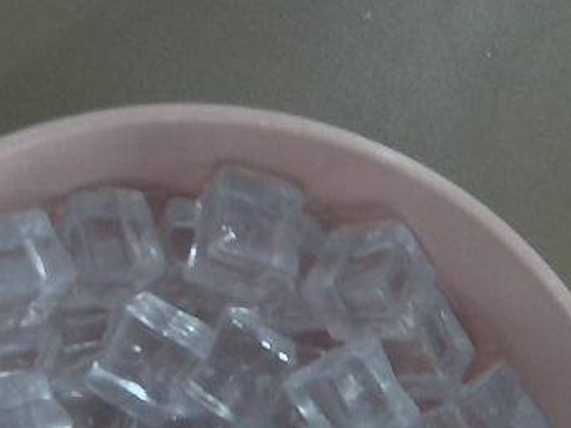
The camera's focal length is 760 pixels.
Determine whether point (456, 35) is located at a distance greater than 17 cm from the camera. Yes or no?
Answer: Yes
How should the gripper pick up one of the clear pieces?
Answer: Grip it gently but firmly on two opposite flat sides, since its smooth surface may slip.
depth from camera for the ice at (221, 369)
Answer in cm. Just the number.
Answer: 18.4
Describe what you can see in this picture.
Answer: A pink round container holding many clear, ice-like cubes sits on a plain grey-green surface.
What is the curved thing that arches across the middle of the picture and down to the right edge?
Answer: It is the rim of a round pink container, such as a bowl.
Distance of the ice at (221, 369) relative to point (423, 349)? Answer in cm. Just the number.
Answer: 5.0
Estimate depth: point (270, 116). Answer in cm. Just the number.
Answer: 15.7
